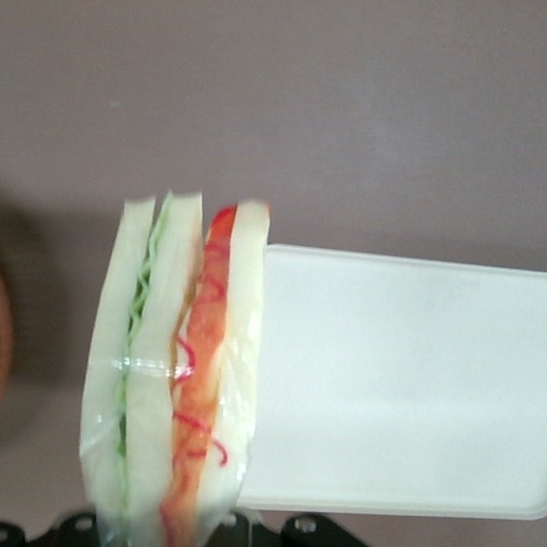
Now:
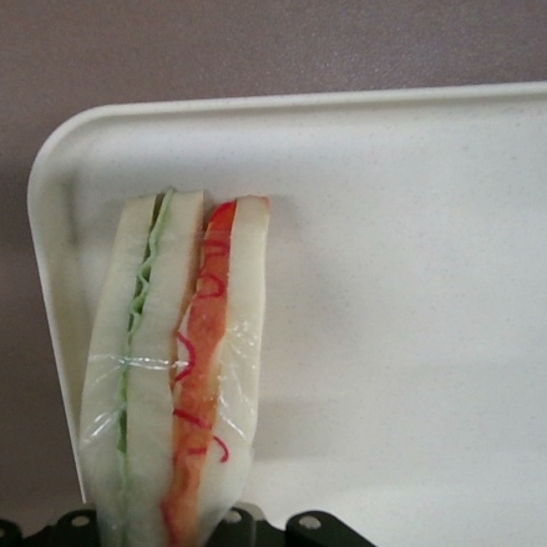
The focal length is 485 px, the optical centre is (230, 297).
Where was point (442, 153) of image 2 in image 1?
[392, 279]
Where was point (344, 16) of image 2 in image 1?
[364, 226]
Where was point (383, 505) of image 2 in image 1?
[350, 425]
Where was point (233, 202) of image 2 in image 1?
moved
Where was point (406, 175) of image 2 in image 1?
[378, 284]
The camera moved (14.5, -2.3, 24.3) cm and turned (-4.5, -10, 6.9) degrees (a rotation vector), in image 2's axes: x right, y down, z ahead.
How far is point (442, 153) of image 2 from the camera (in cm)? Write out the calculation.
Same point in image 1: (392, 279)
Lens distortion: small
With the camera's turn undone = (392, 279) rotated by (4.5, 10, -6.9) degrees = (488, 211)
Parallax in y = 211 - 153 = 58 px
Pixels from centre = 211 - 297 = -86 px
Depth = (focal length * move down - pixels from centre * move ahead) / parallax = (485 * (-2.3) - (-86) * 24.3) / 58 = (-1115.5 - (-2089.8)) / 58 = 974.3 / 58 = 16.8 cm
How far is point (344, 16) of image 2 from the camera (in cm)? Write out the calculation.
Same point in image 1: (364, 226)
Lens distortion: small
With the camera's turn undone = (364, 226) rotated by (4.5, 10, -6.9) degrees = (451, 158)
Parallax in y = 158 - 16 = 142 px
Pixels from centre = 158 - 297 = -139 px
Depth = (focal length * move down - pixels from centre * move ahead) / parallax = (485 * (-2.3) - (-139) * 24.3) / 142 = (-1115.5 - (-3377.7)) / 142 = 2262.2 / 142 = 15.9 cm
